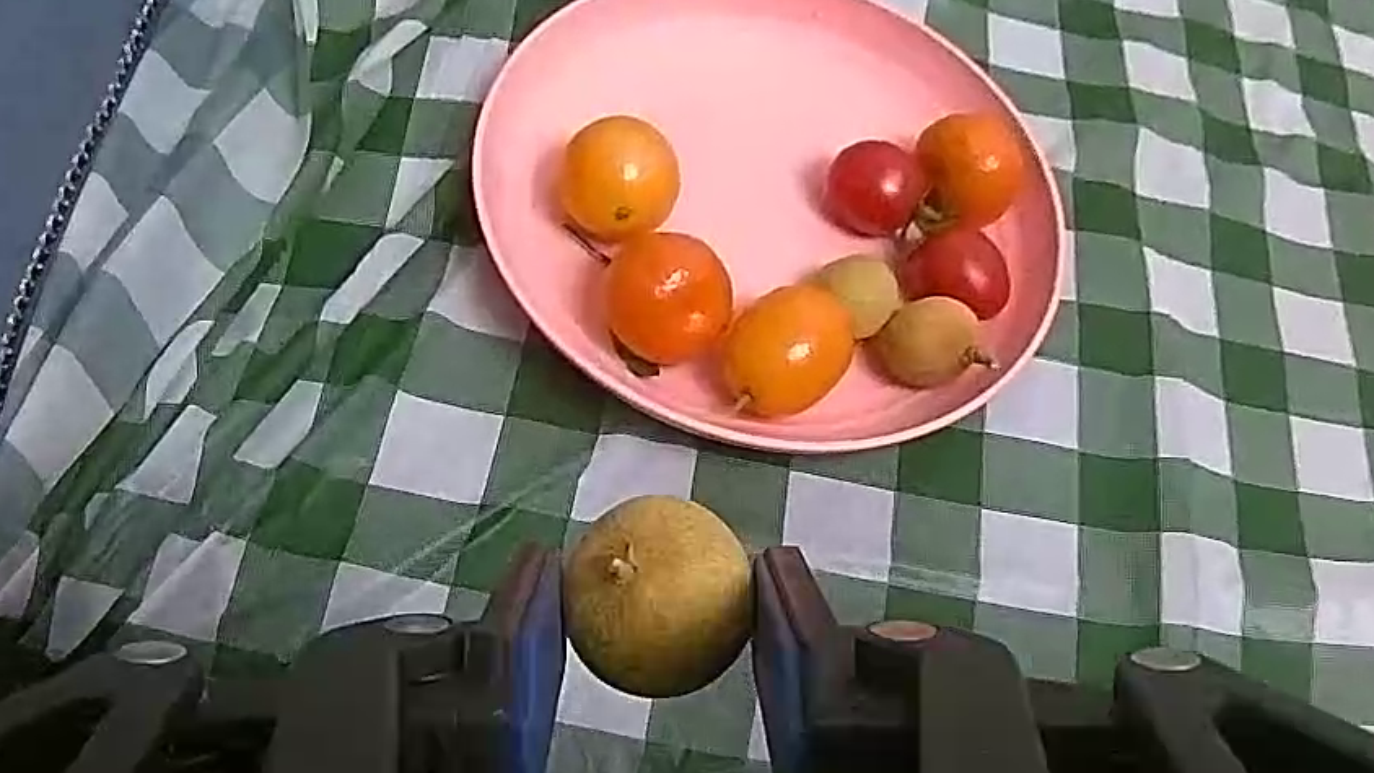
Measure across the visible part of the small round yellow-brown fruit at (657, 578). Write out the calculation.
Actual size ≈ 2.2 cm
Opposite edges: (657, 497), (657, 697)
Size in pixels = 697 − 497 = 200 px
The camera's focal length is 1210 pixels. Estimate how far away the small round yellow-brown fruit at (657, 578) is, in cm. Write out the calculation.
Depth = focal length × actual size ÷ size in pixels = 1210 × 2.2 ÷ 200 = 13.3 cm
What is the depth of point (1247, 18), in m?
0.52
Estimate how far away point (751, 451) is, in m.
0.36
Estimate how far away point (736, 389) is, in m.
0.35
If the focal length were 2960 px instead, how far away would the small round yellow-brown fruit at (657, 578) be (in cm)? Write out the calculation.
Depth = focal length × actual size ÷ size in pixels = 2960 × 2.2 ÷ 200 = 32.6 cm
